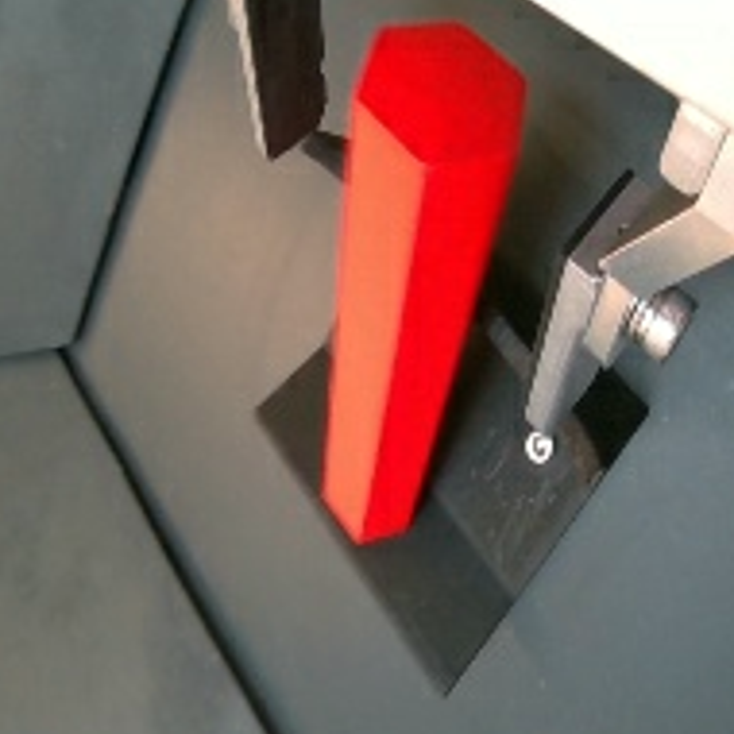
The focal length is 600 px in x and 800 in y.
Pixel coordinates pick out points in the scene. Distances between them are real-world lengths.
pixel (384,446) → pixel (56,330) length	28.8 cm
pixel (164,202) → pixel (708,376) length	28.2 cm
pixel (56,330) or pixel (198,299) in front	pixel (198,299)
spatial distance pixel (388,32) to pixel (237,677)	28.9 cm
